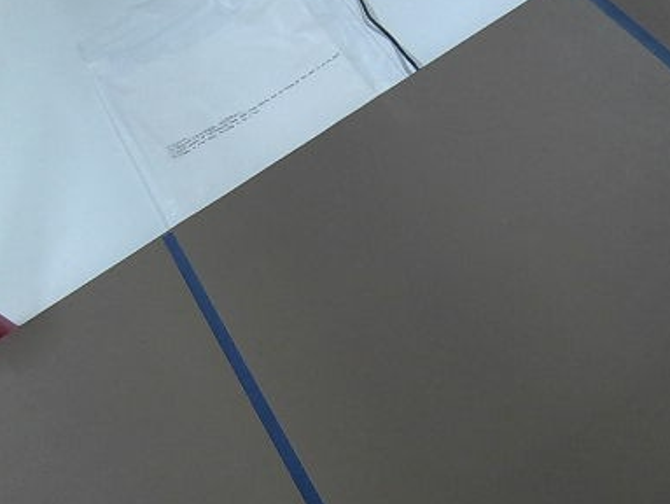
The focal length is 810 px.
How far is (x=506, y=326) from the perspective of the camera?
0.554m

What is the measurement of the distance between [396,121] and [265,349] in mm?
215

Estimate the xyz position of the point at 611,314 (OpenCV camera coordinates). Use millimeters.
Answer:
(186, 42, 538)

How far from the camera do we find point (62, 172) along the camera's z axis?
0.898 meters

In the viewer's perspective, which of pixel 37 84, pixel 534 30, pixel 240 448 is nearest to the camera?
pixel 240 448

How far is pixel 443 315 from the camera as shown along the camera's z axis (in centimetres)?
57.1

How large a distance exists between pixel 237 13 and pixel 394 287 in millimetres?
478

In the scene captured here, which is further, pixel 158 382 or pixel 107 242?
pixel 107 242

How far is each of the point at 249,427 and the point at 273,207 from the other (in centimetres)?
18.2

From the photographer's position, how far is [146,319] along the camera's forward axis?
63.6 cm

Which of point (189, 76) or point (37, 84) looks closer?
point (189, 76)

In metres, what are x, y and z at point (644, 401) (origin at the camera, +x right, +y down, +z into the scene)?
(0.196, 0.095, 0.502)

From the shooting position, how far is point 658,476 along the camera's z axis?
0.478m

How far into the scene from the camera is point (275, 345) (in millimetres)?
594

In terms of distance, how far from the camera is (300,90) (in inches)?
33.70

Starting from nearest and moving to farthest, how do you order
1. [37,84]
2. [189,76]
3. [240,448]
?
[240,448], [189,76], [37,84]

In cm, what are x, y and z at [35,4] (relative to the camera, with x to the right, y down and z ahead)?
(-36.7, -30.3, 104.7)

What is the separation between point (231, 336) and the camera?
1.995 feet

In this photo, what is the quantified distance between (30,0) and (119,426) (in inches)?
26.33

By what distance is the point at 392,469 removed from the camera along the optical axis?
1.723ft

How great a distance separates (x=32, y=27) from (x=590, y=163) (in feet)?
2.395

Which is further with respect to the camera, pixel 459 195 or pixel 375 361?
pixel 459 195

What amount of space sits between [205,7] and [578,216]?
554mm
